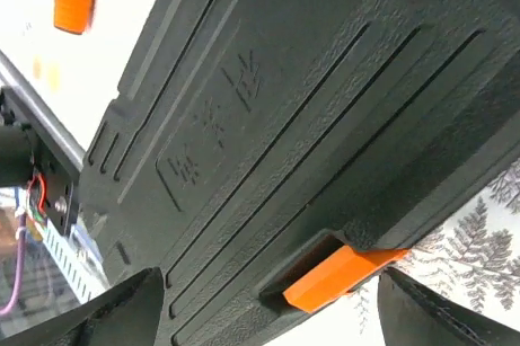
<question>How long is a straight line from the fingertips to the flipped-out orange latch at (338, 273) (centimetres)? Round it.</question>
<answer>2 cm</answer>
